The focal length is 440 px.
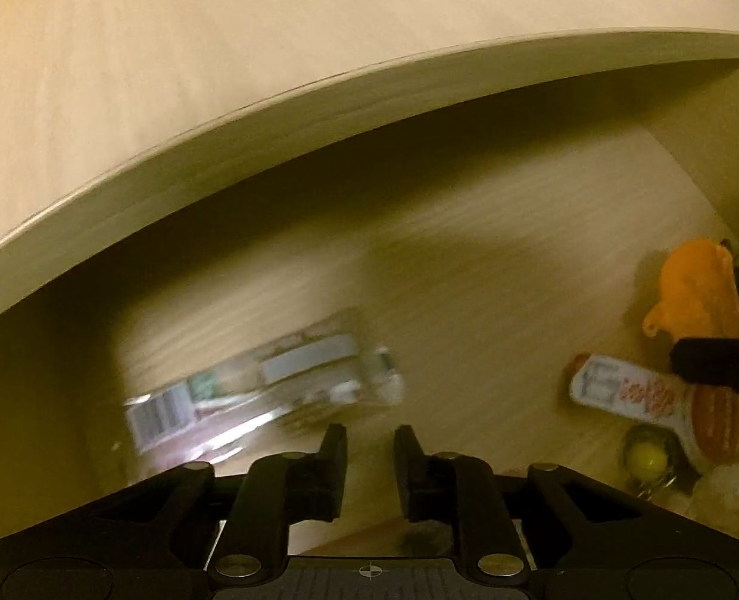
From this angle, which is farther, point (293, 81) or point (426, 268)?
point (426, 268)

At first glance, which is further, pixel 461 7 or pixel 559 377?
pixel 559 377

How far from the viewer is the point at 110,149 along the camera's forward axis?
3.51 inches

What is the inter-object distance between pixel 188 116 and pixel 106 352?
0.138 m

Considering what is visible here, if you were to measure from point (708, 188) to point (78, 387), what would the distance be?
1.168 ft

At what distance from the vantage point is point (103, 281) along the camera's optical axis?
198 mm

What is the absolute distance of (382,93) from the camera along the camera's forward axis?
11.3 centimetres

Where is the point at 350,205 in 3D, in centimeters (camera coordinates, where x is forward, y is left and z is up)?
(21.9, 0.9, 4.6)

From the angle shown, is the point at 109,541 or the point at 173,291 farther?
the point at 173,291

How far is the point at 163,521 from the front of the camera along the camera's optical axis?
0.223ft

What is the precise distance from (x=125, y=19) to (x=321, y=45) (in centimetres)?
7.8

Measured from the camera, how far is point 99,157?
8.8 cm

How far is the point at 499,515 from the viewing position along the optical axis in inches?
2.95

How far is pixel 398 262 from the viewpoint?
20.8 centimetres

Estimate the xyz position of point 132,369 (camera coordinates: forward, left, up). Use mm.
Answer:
(182, 106, -29)

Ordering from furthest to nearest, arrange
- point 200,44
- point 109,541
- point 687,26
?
point 687,26, point 200,44, point 109,541

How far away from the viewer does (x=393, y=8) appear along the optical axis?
4.61 inches

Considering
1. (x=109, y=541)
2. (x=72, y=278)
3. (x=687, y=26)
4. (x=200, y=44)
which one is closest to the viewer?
(x=109, y=541)

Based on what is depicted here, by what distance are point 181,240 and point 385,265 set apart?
100 mm

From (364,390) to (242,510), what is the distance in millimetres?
109

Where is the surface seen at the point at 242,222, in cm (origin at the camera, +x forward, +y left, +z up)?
(21.3, 6.2, 3.8)

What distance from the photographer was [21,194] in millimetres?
84

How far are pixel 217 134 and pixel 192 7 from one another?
6.6cm
